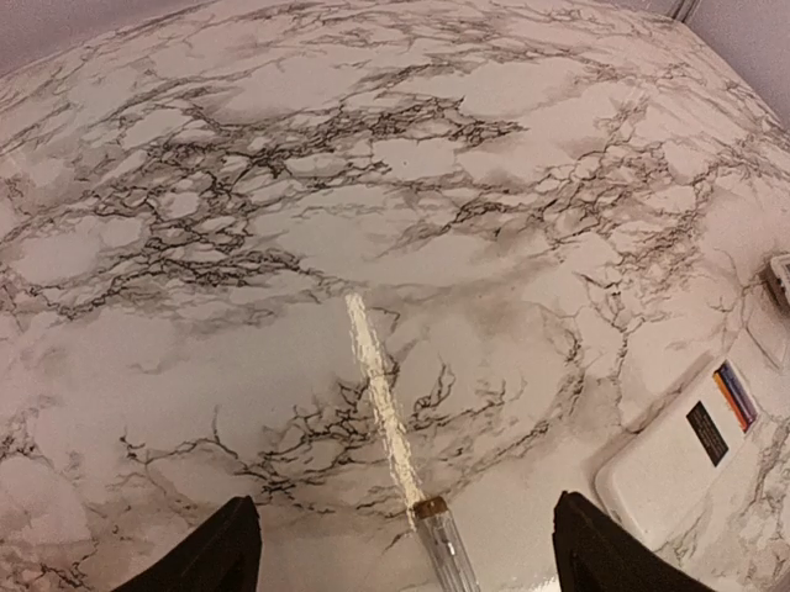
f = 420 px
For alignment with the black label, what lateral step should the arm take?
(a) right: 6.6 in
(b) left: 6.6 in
a
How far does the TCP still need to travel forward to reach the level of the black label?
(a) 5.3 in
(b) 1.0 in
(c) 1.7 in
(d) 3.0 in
d
